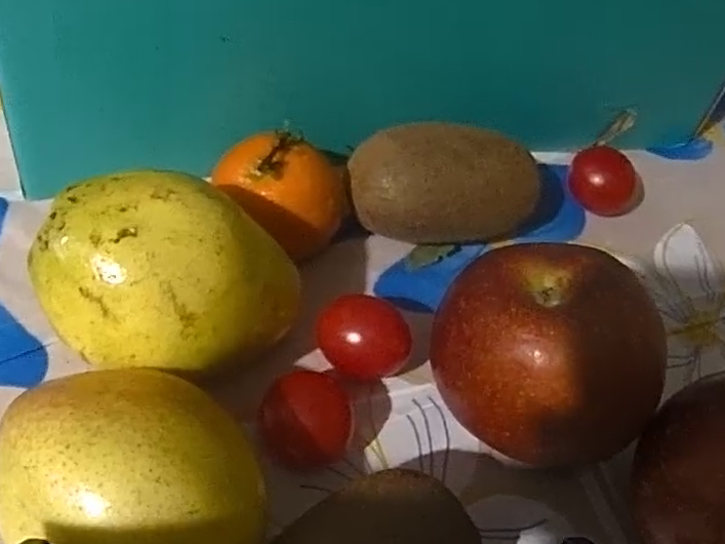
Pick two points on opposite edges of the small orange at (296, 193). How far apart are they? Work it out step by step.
Actual size ≈ 4.1 cm
Endpoints: (242, 141), (339, 233)
Apparent size = sqrt((339 - 242)^2 + (233 - 141)^2) = 134 px
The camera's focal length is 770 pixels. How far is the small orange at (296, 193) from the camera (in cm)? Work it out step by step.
Distance = focal length * actual size / apparent size = 770 * 4.1 / 134 = 23.6 cm
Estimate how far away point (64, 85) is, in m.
0.209
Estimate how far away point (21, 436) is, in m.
0.160
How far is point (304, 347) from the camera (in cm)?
23.1
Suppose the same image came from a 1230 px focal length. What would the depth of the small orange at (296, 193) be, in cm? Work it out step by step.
Distance = focal length * actual size / apparent size = 1230 * 4.1 / 134 = 37.6 cm
